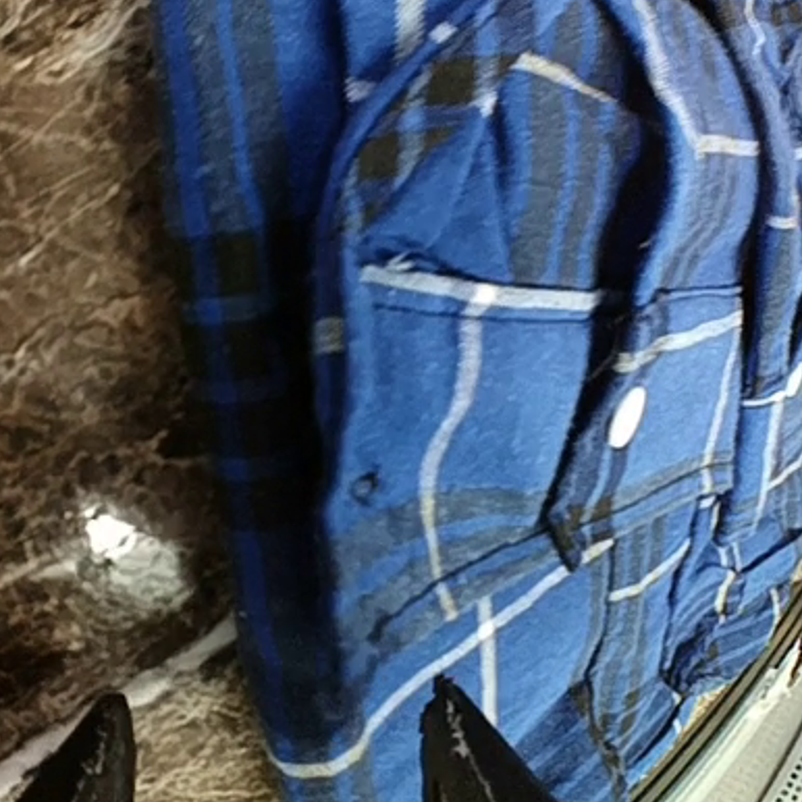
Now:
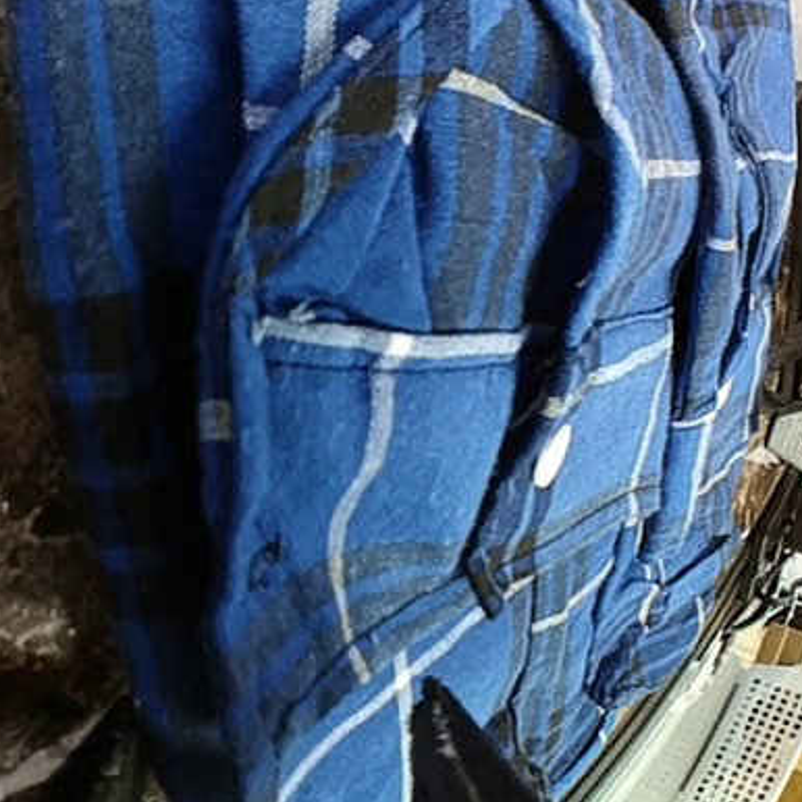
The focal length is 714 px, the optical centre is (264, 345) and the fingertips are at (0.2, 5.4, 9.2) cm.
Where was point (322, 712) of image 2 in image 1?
[412, 637]
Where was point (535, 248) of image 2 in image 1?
[604, 214]
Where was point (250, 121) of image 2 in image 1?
[353, 94]
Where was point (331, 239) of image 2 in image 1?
[423, 195]
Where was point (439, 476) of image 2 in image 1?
[521, 421]
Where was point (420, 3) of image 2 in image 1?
out of view
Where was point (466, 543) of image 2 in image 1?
[547, 495]
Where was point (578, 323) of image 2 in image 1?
[644, 282]
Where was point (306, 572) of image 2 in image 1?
[400, 505]
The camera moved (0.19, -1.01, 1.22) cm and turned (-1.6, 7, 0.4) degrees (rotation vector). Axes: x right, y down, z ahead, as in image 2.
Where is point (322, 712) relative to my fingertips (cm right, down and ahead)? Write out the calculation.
In image 1: (412, 637)
Lens distortion: too large to triangulate
Depth: about 9.7 cm
Right of the camera: about 0.9 cm
Down from the camera: about 5.5 cm
From the fingertips = (right, down, depth) - fingertips = (0.9, 5.5, 9.7) - (0.2, 5.4, 9.2) = (0.7, 0.1, 0.5) cm
Between the fingers? yes
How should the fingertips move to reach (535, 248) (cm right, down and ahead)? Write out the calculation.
In image 1: (604, 214)
Lens distortion: too large to triangulate
Depth: about 9.7 cm
Right of the camera: about 3.9 cm
Down from the camera: about -1.4 cm
From the fingertips = (right, down, depth) - fingertips = (3.9, -1.4, 9.7) - (0.2, 5.4, 9.2) = (3.7, -6.8, 0.5) cm
Between the fingers? no
